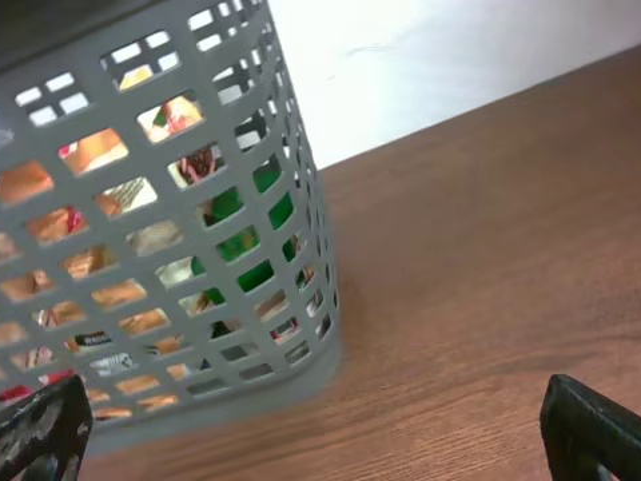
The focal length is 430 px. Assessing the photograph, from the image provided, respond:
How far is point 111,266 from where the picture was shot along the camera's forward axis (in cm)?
20.7

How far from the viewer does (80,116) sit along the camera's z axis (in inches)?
6.42

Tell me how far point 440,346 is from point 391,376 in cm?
3.9

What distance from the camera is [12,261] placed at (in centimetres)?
19.9

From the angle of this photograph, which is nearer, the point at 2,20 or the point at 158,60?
the point at 2,20

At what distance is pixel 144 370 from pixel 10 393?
8.4cm

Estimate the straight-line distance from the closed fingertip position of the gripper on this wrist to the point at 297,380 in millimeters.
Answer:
206

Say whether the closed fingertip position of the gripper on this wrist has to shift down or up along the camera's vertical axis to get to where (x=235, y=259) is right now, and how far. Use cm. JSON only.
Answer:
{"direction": "up", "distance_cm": 2.5}

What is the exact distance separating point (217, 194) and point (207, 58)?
58 mm

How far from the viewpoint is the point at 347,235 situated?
0.452 m

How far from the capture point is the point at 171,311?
0.228 metres

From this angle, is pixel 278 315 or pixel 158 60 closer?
pixel 278 315

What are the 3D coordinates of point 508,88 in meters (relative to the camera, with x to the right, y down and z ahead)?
(0.258, -0.209, 0.592)

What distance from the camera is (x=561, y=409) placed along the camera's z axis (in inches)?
3.18

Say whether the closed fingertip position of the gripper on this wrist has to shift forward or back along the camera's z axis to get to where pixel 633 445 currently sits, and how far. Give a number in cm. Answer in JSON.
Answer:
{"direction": "back", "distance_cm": 3.1}

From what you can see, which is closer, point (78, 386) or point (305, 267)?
point (78, 386)

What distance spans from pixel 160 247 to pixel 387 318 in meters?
0.194

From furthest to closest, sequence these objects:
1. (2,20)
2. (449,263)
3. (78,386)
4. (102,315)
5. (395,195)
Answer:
(395,195)
(449,263)
(102,315)
(2,20)
(78,386)

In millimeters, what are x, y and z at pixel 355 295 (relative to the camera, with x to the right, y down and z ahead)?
(31, 48, 375)

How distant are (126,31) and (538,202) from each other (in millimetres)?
359

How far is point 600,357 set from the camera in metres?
0.254

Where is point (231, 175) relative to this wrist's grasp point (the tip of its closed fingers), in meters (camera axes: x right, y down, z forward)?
(-0.040, -0.064, 0.102)

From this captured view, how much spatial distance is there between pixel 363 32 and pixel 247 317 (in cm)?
43.1

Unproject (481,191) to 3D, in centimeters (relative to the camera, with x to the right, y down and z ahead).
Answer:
(16.2, -4.9, 43.4)

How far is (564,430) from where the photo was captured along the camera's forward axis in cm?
8.0

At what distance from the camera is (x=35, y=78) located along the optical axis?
153mm

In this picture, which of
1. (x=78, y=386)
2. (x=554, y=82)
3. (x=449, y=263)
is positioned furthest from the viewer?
(x=554, y=82)
